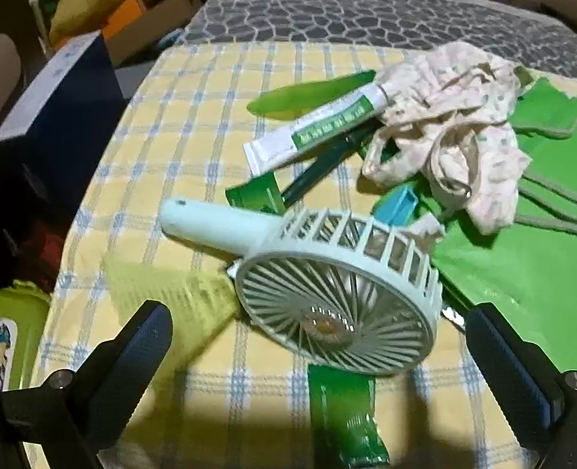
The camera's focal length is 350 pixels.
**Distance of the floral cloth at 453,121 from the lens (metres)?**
0.193 metres

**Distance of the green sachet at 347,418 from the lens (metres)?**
0.144 metres

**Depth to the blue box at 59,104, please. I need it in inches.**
23.0 inches

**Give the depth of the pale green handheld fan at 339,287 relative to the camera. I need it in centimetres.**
11.5 centimetres

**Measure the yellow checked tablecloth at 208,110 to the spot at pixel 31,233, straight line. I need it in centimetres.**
46.7 centimetres

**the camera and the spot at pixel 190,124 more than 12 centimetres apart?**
yes

